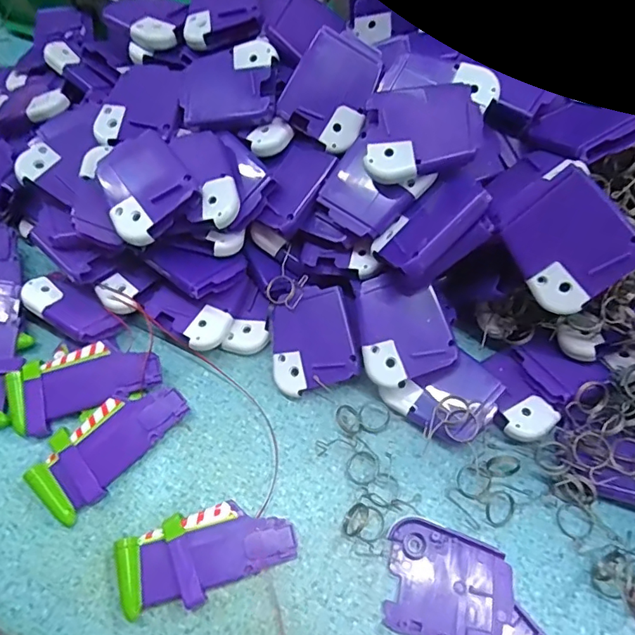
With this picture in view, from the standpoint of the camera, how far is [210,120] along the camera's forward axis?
0.306 m

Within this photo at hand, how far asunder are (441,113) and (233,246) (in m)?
0.141

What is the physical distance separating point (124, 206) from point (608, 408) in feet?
0.944

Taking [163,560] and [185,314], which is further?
[185,314]

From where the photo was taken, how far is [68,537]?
0.271m

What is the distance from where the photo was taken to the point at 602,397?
0.898 ft

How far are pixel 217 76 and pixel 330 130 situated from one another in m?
0.082

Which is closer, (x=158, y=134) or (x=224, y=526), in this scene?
(x=224, y=526)

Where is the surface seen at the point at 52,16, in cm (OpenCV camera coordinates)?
(-22.0, -25.0, 41.8)

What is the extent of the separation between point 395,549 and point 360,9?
0.313 m

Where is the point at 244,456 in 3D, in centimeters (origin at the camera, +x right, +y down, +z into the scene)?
(-4.2, 8.1, 29.1)

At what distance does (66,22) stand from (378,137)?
0.315 meters

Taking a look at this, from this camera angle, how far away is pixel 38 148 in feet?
1.021

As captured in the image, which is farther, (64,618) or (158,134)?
(158,134)

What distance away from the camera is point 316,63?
0.965ft

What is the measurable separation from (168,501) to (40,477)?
0.070m

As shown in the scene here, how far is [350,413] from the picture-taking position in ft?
0.988

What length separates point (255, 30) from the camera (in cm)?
32.4

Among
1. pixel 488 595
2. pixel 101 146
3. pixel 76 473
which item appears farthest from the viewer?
pixel 101 146

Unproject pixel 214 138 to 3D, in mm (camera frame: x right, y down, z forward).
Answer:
(-63, -110, 308)

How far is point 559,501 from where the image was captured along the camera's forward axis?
0.275 m

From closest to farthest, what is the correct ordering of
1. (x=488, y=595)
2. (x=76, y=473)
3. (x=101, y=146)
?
(x=488, y=595)
(x=76, y=473)
(x=101, y=146)

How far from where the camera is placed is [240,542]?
0.862 feet
